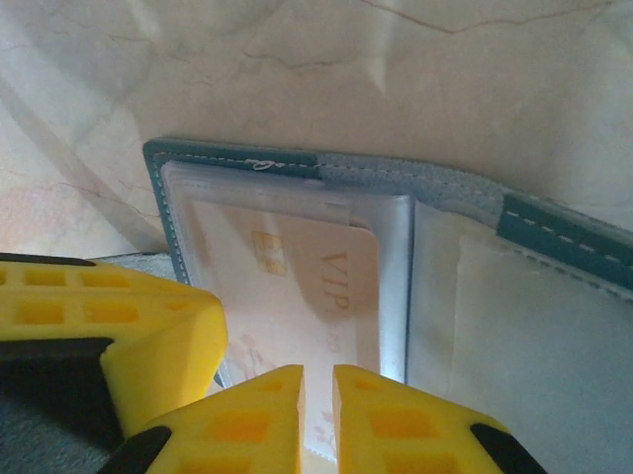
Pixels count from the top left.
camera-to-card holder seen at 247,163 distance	9.6 cm.
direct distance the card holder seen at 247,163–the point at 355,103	3.1 cm.
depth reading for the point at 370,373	8.3 cm.
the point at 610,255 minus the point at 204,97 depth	-3.5 cm.
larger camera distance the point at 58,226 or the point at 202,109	The point at 58,226.
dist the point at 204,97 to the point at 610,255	9.2 cm.
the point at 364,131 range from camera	8.0 cm.
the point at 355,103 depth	7.9 cm.
